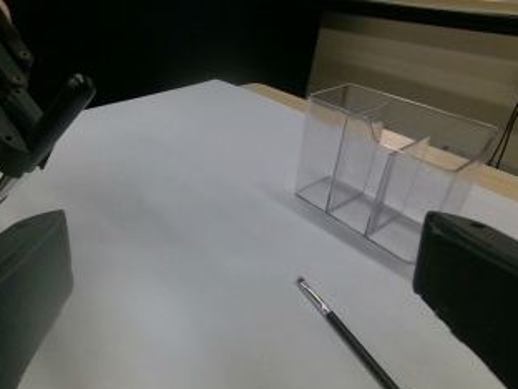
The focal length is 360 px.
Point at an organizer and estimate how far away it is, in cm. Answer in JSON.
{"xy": [392, 153], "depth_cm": 25.6}
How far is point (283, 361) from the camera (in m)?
0.21
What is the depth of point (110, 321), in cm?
23.8
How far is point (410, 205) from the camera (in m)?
0.26
